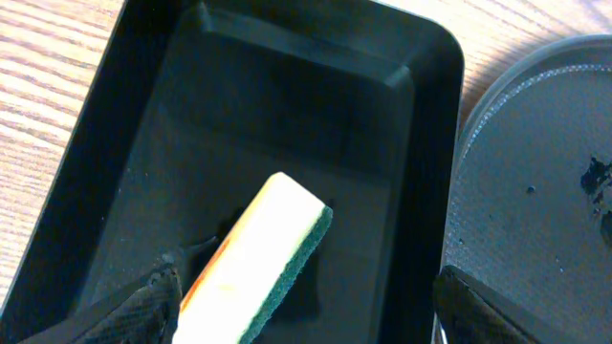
Out of the rectangular black tray located at column 421, row 115 and the yellow-and-green sponge located at column 253, row 268, the one further from the camera is the rectangular black tray.
Of the spot at pixel column 93, row 282 and the spot at pixel column 448, row 70, the lower depth value goes to the spot at pixel column 93, row 282.
A string stretched from the yellow-and-green sponge located at column 253, row 268 to the rectangular black tray located at column 421, row 115 would measure 15.3 centimeters.
In the real scene, the spot at pixel column 93, row 282 and the spot at pixel column 448, row 70 are separated by 24.1 centimeters, point to point.
Behind the spot at pixel column 118, row 45, at a greater camera distance, sits the spot at pixel column 215, row 214, by 3.1 centimeters.
The camera sees the spot at pixel column 338, row 101 at a depth of 21.2 centimeters.
The spot at pixel column 155, row 247 has a depth from the camera of 17.4 centimeters.
The distance from the spot at pixel column 155, row 247 to the spot at pixel column 288, row 150 is 9.6 centimeters.
